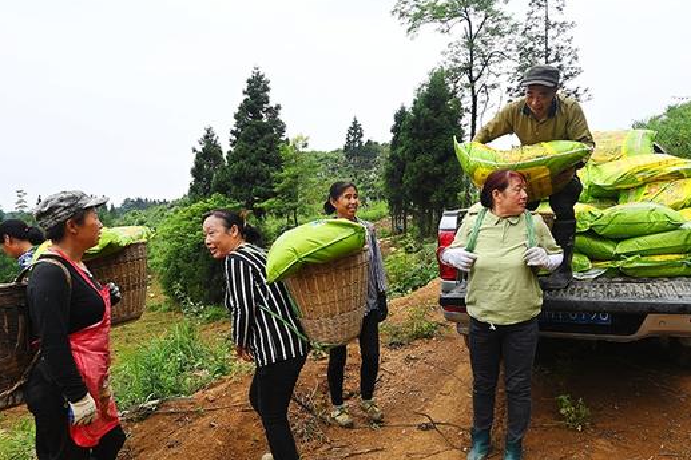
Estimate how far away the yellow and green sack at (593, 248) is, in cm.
391.8
